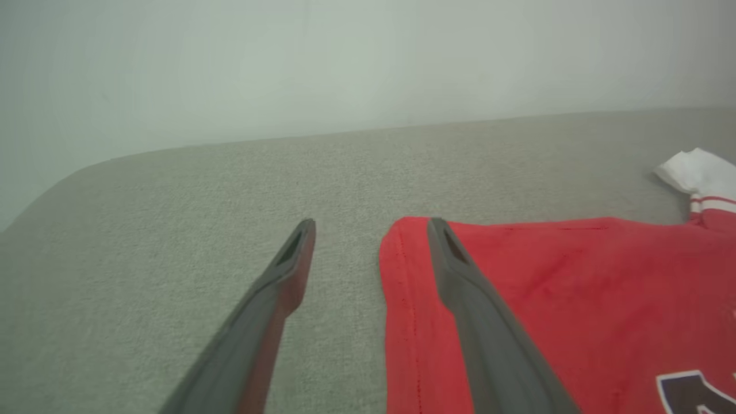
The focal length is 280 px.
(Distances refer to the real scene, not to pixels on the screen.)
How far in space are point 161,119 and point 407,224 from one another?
447 mm

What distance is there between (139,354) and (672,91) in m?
0.88

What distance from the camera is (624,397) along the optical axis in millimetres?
132

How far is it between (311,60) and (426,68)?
17.7 cm

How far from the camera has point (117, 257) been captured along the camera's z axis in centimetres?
20.5

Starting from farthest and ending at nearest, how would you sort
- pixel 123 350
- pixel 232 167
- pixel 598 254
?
pixel 232 167, pixel 598 254, pixel 123 350

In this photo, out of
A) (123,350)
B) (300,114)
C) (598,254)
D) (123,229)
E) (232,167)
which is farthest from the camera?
(300,114)

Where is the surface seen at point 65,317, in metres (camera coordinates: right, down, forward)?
(-0.205, 0.068, 0.173)

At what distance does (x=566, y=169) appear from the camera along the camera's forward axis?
0.832 ft

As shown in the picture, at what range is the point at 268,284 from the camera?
0.08m

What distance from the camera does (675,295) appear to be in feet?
0.54

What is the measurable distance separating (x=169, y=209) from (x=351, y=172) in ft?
0.54

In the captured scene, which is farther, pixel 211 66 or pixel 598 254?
pixel 211 66

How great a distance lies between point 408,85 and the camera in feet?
1.46

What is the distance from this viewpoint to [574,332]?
154 millimetres

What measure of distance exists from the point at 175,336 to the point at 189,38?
385 millimetres

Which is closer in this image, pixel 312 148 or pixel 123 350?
pixel 123 350

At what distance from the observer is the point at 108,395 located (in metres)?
0.14

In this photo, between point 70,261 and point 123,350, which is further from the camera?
point 70,261

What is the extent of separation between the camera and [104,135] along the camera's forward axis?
1.392ft

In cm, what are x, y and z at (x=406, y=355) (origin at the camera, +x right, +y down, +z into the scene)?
(2.1, 7.5, 14.9)

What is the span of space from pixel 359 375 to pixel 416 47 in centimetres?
43.1

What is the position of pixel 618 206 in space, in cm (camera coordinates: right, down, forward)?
(20.5, -0.9, 21.9)
